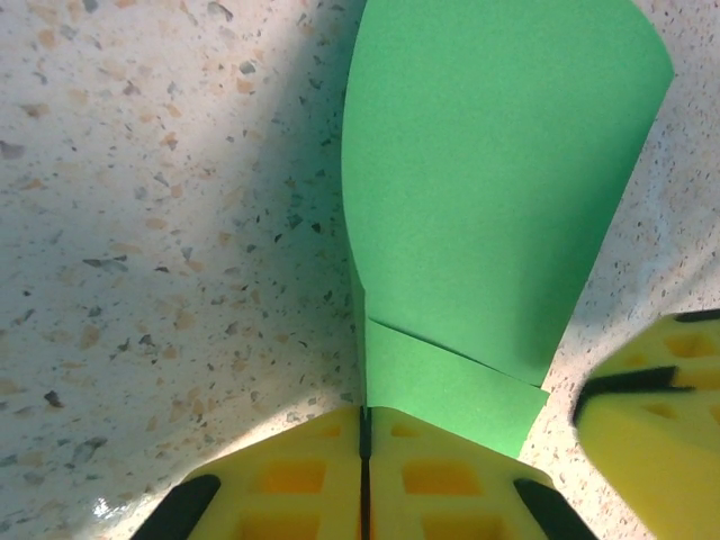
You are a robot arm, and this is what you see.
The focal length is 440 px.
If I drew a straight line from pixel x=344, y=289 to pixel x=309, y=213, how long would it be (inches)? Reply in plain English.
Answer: distance from pixel x=344, y=289 to pixel x=309, y=213 is roughly 0.8 inches
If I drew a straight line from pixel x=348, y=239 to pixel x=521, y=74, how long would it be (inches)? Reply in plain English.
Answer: distance from pixel x=348, y=239 to pixel x=521, y=74 is roughly 2.6 inches
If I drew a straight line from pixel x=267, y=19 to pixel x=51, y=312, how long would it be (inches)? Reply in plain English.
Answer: distance from pixel x=267, y=19 to pixel x=51, y=312 is roughly 2.7 inches
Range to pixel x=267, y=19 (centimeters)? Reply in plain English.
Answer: Looking through the camera, pixel x=267, y=19 is about 8.6 centimeters away.
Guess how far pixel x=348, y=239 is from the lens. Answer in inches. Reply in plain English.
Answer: Pixel x=348, y=239 lies at roughly 4.0 inches from the camera.
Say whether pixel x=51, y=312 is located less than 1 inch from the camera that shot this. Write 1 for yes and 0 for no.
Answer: 0
